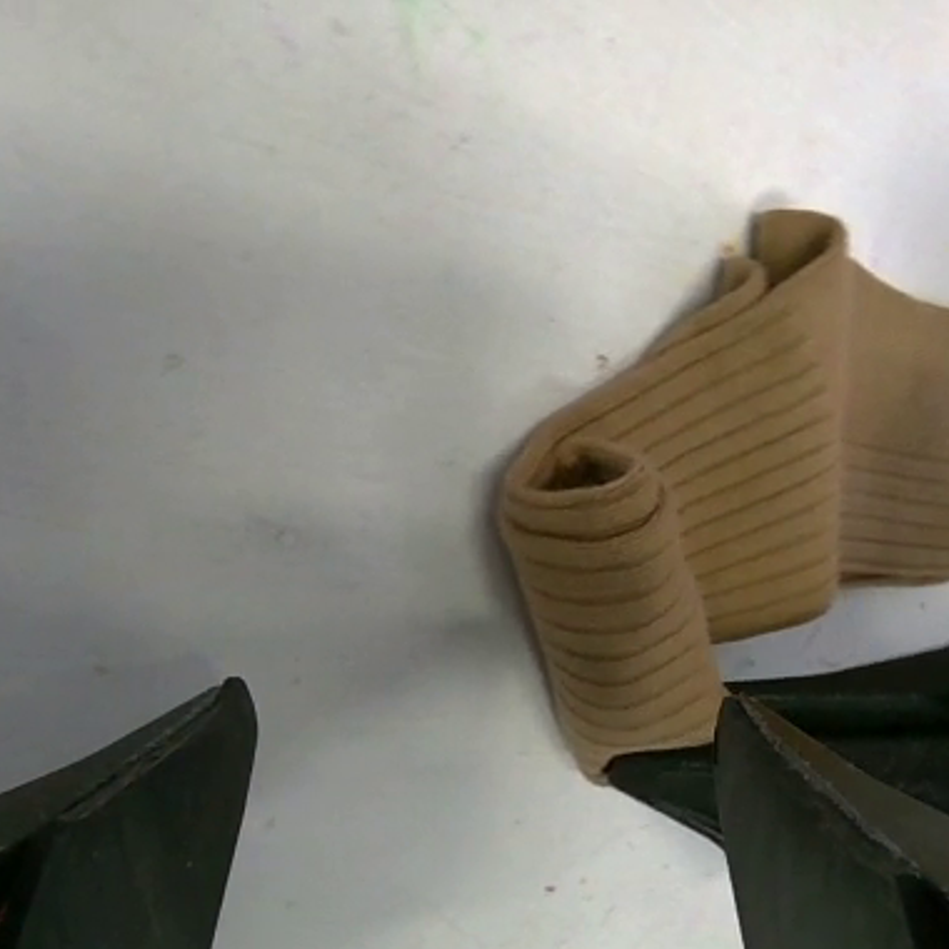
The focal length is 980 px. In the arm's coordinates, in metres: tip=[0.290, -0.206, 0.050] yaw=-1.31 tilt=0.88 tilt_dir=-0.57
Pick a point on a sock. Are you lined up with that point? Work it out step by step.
Sock: pixel (832, 428)
Spot straight below the gripper: (341, 638)
Offset right in the picture ≈ 0.108 m
Offset up in the picture ≈ 0.031 m
Picture right, in the arm's axes = (cos(yaw), sin(yaw)) = (cos(-1.31), sin(-1.31)) = (0.258, -0.966)
Picture up, in the arm's axes = (-sin(yaw), cos(yaw)) = (0.966, 0.258)
Move = offset right · picture right + offset up · picture up = 0.108 · (0.258, -0.966) + 0.031 · (0.966, 0.258) = (0.058, -0.096) m
New position = tip + move = (0.290, -0.206) + (0.058, -0.096) = (0.348, -0.302) m
Distance to move = √(0.058² + (-0.096)²) = 0.112 m
Lined up (within 0.02 m)? 0.112 ≥ 0.02, so no
